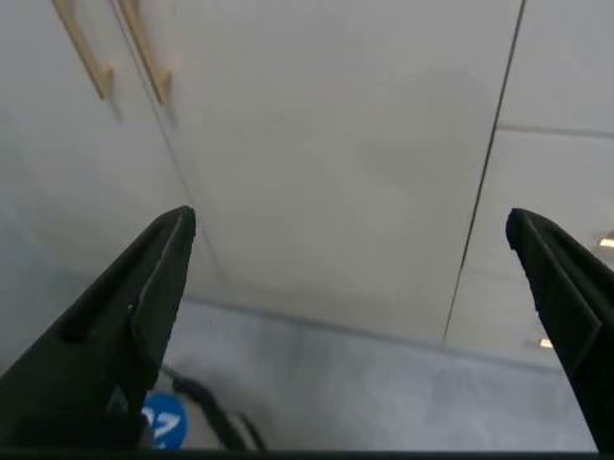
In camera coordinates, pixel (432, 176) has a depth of 450 millimetres.
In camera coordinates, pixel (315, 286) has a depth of 678 millimetres.
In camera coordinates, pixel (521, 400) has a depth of 676 millimetres.
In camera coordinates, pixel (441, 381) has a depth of 718 millimetres.
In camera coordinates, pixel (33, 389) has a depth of 82 millimetres.
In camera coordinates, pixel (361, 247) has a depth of 570 millimetres.
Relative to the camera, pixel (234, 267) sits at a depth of 722 millimetres.
